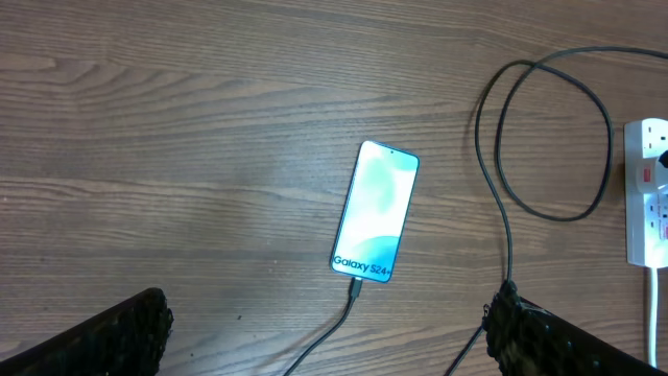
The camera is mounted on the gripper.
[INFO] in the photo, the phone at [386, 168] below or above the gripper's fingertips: above
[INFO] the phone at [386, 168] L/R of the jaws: right
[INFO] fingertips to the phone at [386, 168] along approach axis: 0.304 m
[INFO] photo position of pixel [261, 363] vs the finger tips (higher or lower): lower
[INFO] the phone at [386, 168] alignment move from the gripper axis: right 0.062 m and down 0.085 m
